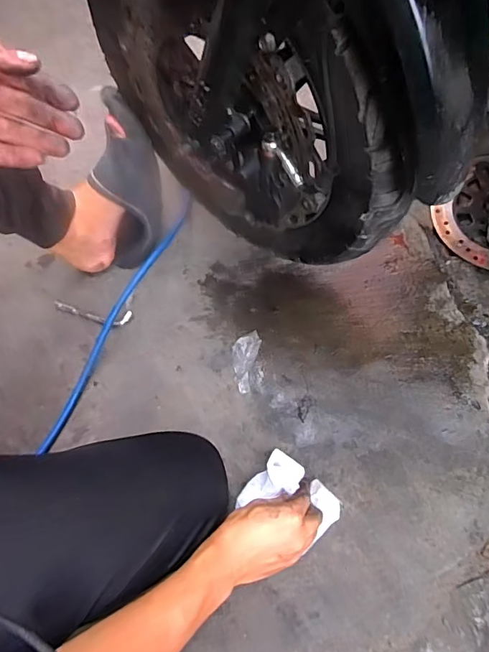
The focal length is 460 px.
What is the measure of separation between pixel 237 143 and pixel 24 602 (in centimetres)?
43.6

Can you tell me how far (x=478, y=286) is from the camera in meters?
0.65

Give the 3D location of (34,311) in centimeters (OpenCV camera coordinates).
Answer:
(-31.1, -1.7, 75.6)

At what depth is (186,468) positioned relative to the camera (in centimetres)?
52.1

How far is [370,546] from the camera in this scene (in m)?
0.53

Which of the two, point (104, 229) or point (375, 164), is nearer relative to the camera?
point (375, 164)

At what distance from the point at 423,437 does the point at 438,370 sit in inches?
3.79

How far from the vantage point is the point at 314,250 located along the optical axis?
55.8 centimetres

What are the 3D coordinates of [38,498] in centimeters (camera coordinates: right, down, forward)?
(-17.7, 15.3, 42.3)

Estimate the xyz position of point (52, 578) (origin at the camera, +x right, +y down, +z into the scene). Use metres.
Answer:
(-0.150, 0.204, 0.380)

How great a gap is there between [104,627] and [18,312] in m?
0.52

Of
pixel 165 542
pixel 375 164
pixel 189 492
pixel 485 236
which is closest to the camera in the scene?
pixel 375 164

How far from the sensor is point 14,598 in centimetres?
36.1

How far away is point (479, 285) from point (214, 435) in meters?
0.44

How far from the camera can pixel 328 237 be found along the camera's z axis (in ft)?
1.68

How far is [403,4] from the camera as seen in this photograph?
0.29m

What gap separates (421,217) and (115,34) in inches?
18.26

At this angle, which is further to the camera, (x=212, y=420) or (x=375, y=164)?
(x=212, y=420)

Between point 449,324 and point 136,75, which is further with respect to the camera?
point 449,324

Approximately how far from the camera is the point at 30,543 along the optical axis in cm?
39.2

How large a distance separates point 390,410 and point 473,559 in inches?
8.06

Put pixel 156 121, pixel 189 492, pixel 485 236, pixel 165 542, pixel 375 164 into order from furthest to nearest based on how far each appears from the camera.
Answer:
1. pixel 485 236
2. pixel 156 121
3. pixel 189 492
4. pixel 165 542
5. pixel 375 164

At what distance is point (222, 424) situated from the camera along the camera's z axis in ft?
2.02
